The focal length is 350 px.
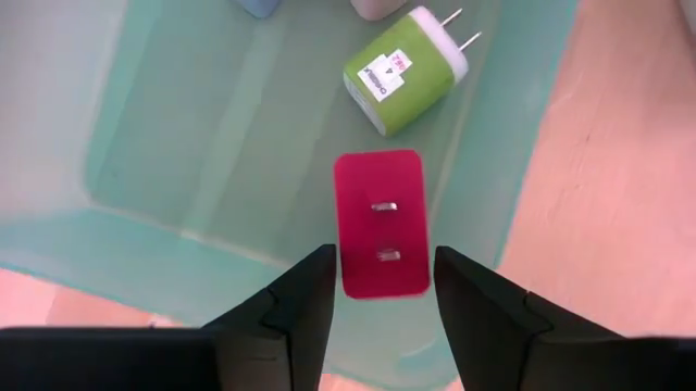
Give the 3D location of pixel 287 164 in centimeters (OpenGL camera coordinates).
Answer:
(-2.9, 1.6, -16.3)

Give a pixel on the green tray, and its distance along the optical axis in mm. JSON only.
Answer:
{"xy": [196, 141], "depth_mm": 163}

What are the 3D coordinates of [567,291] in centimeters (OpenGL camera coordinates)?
(10.0, -4.3, -16.2)

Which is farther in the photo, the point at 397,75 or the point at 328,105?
the point at 328,105

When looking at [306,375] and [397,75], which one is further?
[397,75]

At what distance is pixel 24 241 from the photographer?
16.8cm

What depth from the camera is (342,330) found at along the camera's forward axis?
0.166 meters

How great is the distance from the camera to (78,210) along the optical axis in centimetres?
16.7

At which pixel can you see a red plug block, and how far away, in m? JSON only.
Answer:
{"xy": [378, 222], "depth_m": 0.106}

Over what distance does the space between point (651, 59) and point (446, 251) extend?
147 millimetres

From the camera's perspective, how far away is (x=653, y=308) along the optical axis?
6.36 inches

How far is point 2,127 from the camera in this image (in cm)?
16.5

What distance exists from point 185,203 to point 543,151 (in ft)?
0.549

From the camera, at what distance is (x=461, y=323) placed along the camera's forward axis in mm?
84

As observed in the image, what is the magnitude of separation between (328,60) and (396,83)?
0.160 feet

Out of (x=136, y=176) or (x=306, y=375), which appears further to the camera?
(x=136, y=176)

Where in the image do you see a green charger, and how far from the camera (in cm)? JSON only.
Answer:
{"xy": [405, 71], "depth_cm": 12.6}

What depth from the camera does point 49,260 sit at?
0.168m

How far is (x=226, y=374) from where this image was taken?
0.037 metres

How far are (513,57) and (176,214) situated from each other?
172 mm
